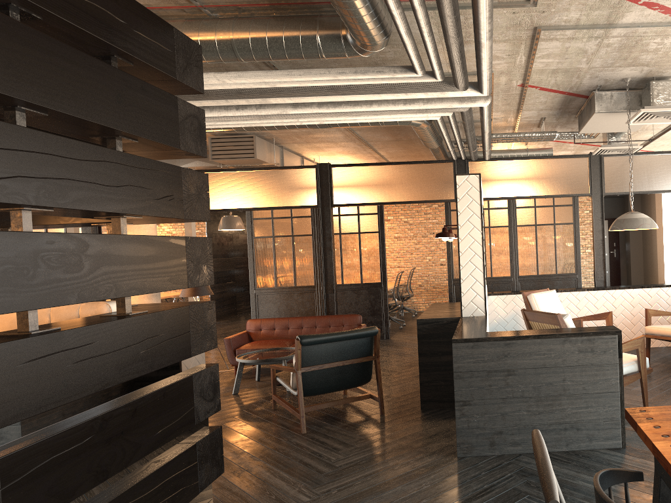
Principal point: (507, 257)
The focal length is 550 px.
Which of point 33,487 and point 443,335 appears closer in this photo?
point 33,487

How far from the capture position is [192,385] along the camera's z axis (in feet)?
9.97

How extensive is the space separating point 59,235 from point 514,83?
4225 millimetres

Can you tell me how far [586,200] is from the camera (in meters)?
12.8

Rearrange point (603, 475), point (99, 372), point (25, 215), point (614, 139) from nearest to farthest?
point (603, 475) < point (25, 215) < point (99, 372) < point (614, 139)

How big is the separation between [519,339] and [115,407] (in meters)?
2.27

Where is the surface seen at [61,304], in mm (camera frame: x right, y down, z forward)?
(-1754, 186, 2142)

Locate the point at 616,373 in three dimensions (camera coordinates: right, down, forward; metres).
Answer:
(0.76, 0.81, 3.80)

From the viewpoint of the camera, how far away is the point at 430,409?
494cm

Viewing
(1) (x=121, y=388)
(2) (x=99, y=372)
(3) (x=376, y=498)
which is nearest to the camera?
(2) (x=99, y=372)

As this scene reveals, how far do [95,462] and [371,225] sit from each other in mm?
6804

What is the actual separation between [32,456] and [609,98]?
17.9 feet

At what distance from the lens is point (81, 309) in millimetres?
2834

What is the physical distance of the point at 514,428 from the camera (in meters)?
3.78

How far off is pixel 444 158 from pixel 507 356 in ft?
16.6

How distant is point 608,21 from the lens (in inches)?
161

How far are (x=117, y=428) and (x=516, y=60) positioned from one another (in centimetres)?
394

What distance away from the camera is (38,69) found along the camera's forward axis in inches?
82.0

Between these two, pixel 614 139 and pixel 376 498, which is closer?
pixel 376 498

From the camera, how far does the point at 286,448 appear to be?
4.10 metres

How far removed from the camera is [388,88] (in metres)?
4.27

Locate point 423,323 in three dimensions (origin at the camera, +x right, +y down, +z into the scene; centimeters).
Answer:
(-76, 60, 492)

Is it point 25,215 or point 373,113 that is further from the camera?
point 373,113
